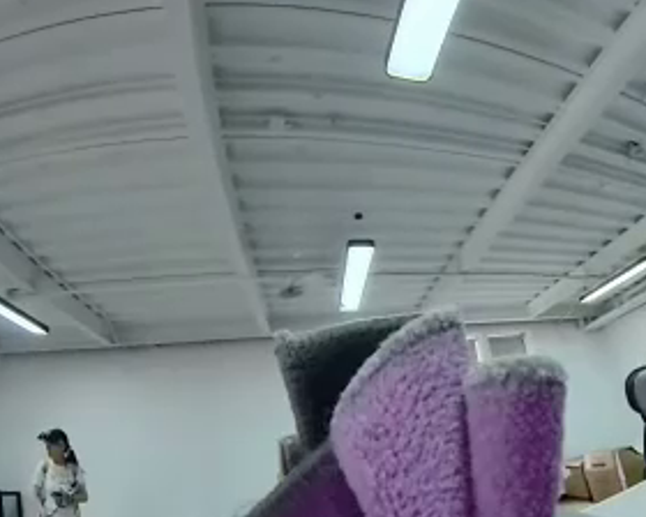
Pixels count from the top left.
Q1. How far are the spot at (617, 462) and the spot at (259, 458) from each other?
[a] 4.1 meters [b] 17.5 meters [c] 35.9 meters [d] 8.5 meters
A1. [a] 4.1 meters

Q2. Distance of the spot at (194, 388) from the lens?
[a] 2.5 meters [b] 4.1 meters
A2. [b] 4.1 meters

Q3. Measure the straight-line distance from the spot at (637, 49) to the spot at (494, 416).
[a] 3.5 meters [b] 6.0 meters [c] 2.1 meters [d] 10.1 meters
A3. [c] 2.1 meters

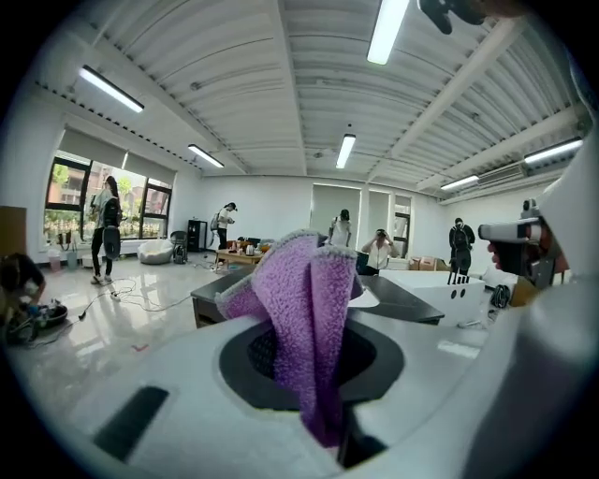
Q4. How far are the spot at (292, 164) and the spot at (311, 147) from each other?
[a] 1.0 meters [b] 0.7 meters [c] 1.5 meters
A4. [a] 1.0 meters

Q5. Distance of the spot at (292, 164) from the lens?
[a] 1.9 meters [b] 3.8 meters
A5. [b] 3.8 meters

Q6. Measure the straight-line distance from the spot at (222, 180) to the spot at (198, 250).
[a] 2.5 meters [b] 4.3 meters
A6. [a] 2.5 meters

